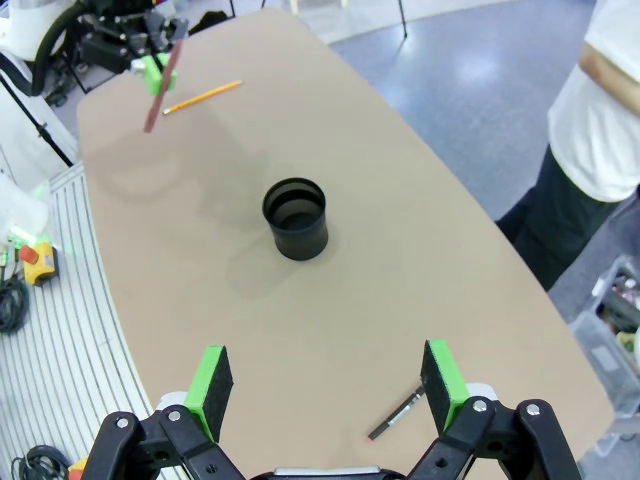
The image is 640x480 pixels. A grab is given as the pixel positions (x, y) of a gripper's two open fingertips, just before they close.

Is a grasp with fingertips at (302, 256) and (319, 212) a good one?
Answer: Yes

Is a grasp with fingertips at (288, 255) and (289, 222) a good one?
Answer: Yes

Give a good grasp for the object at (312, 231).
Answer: [[266, 233], [332, 226]]

